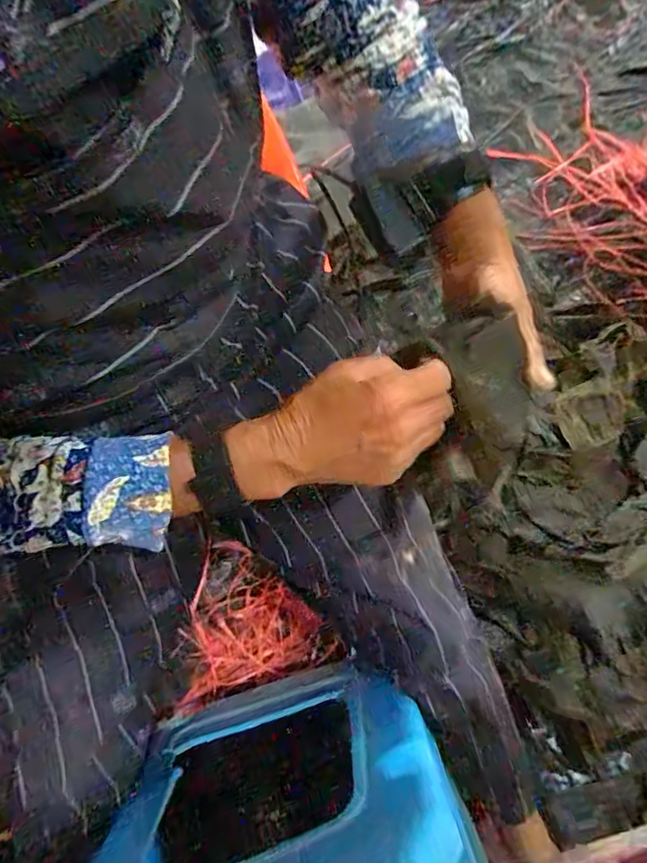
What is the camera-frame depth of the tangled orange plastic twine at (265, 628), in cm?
72.9
